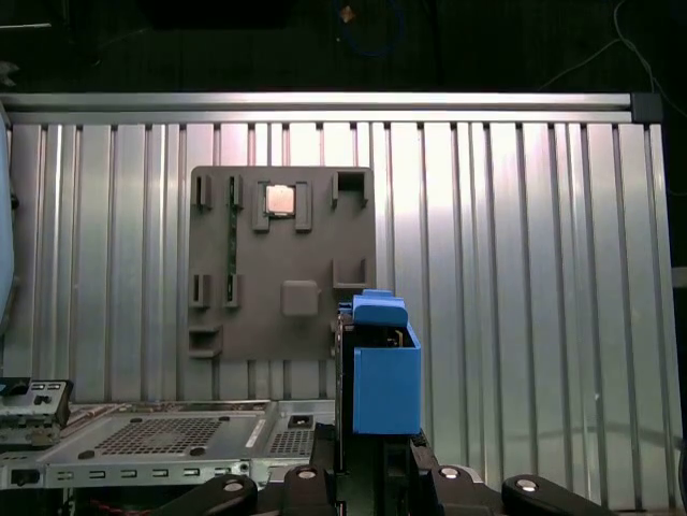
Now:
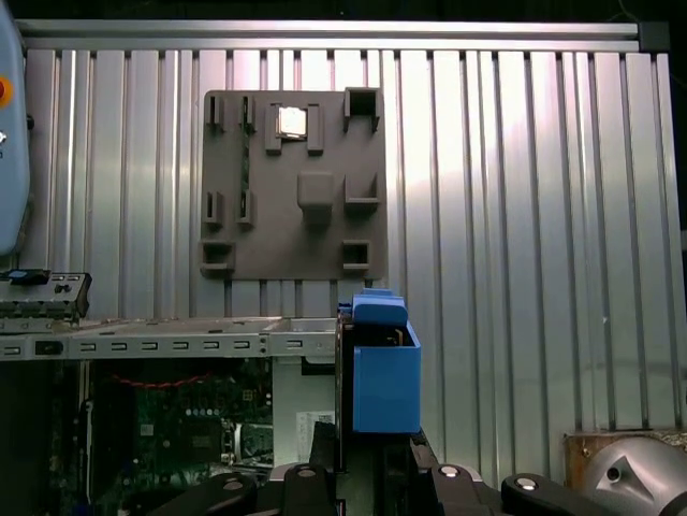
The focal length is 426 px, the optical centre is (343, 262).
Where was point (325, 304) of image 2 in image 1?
[314, 384]
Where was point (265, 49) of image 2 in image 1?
[253, 123]
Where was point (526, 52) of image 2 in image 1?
[518, 123]
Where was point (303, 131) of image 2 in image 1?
[291, 209]
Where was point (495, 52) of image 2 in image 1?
[486, 123]
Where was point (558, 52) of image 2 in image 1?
[550, 123]
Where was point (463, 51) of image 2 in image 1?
[454, 122]
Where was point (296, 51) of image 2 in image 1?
[285, 123]
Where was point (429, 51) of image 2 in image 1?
[420, 122]
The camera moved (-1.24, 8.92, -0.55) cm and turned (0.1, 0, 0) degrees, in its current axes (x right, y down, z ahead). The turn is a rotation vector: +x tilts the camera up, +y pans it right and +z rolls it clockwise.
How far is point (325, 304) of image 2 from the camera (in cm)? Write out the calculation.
In image 1: (314, 384)
Lens distortion: small
Corrected for the turn = (314, 384) rotated by (-0.1, 0, 0) degrees = (314, 385)
Disparity in y = 385 - 304 = 81 px
Pixels from centre = 385 - 262 = 123 px
Depth = (focal length * move down - pixels from centre * move ahead) / disparity = (426 * 8.92 - 123 * (-0.55)) / 81 = (3799.92 - (-67.65)) / 81 = 3867.57 / 81 = 47.7 cm
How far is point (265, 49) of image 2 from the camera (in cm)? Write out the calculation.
In image 1: (253, 123)
Lens distortion: small
Corrected for the turn = (253, 123) rotated by (-0.1, 0, 0) degrees = (253, 124)
Disparity in y = 124 - 49 = 75 px
Pixels from centre = 124 - 262 = -138 px
Depth = (focal length * move down - pixels from centre * move ahead) / disparity = (426 * 8.92 - (-138) * (-0.55)) / 75 = (3799.92 - 75.9) / 75 = 3724.02 / 75 = 49.7 cm
